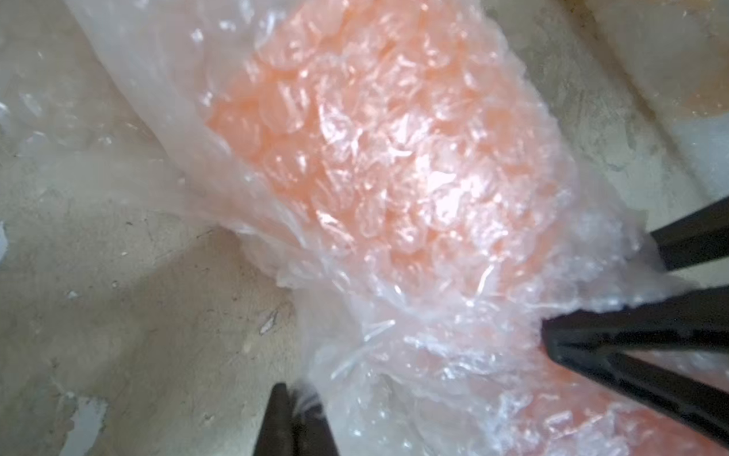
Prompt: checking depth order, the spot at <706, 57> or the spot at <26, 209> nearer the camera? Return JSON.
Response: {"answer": "spot at <26, 209>"}

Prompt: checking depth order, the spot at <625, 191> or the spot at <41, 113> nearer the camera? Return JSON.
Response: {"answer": "spot at <41, 113>"}

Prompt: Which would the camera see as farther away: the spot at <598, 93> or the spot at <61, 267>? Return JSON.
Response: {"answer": "spot at <598, 93>"}

